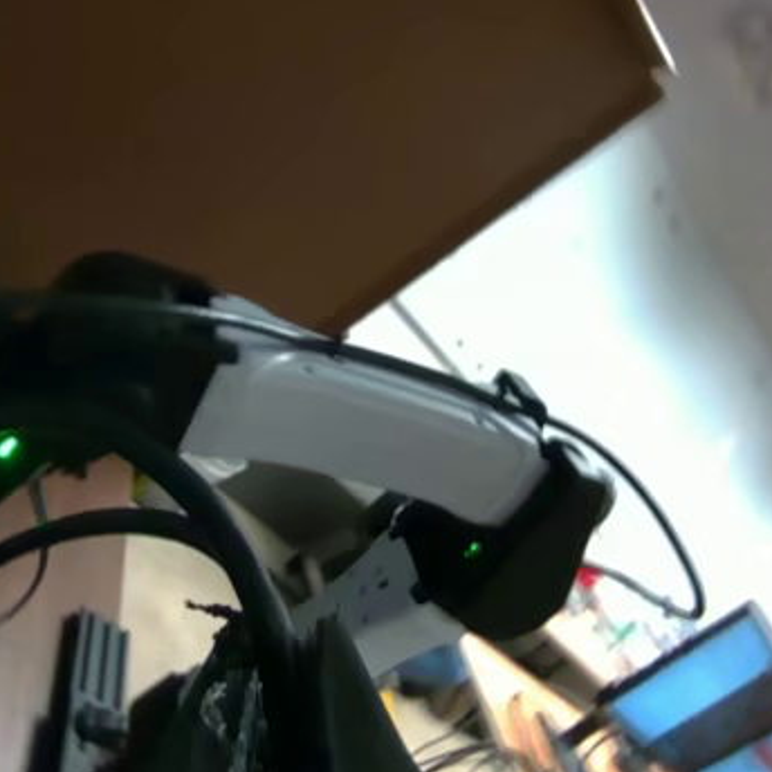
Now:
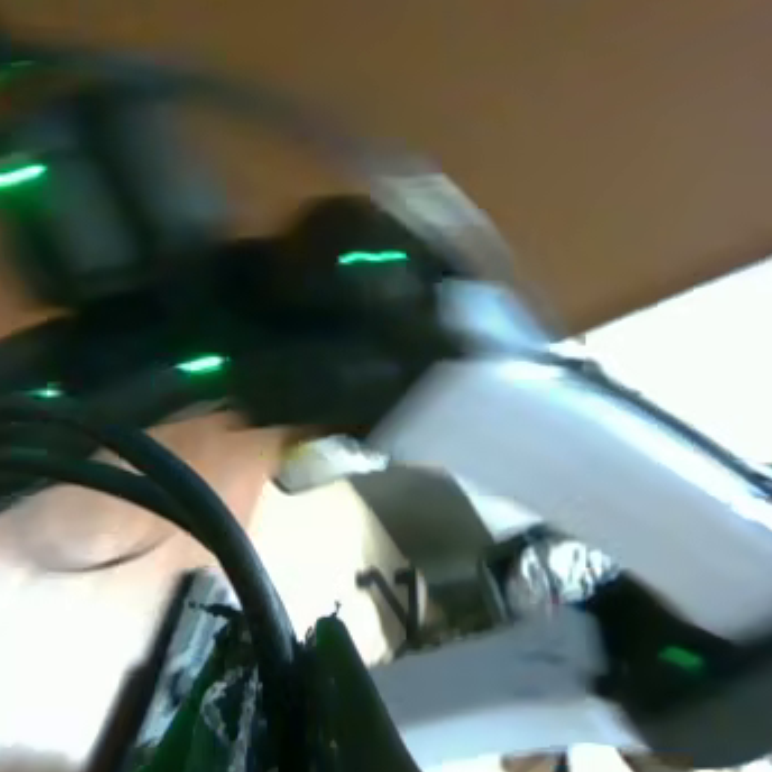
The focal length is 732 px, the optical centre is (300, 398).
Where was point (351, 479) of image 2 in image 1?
[221, 480]
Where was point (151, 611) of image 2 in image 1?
[43, 660]
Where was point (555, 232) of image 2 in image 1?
[322, 209]
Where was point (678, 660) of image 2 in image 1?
[474, 544]
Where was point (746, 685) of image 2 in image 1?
[524, 546]
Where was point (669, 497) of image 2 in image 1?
[419, 418]
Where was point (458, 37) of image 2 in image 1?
[185, 54]
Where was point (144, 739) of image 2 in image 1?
out of view
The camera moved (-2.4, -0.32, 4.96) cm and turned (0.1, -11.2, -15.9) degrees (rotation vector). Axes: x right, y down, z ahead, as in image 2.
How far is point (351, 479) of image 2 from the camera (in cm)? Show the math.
Match in image 1: (221, 480)
Lens distortion: small
Without the rotation = (221, 480) rotated by (-0.1, 11.2, 15.9) degrees = (343, 476)
Parallax in x = 343 - 351 = -8 px, too small to triangulate
Estimated depth ≈ 284.9 cm
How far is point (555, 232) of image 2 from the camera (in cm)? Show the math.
Match in image 1: (322, 209)
Lens distortion: small
Without the rotation = (322, 209) rotated by (-0.1, 11.2, 15.9) degrees = (519, 238)
Parallax in x = 519 - 555 = -36 px
Pixels from centre = 519 - 300 = 219 px
Depth = (focal length · move right - pixels from centre · move ahead) / parallax = (732 · (-2.4) - 219 · 4.96) / (-36) = (-1756.8 - 1086.24) / (-36) = -2843.04 / (-36) = 79.0 cm
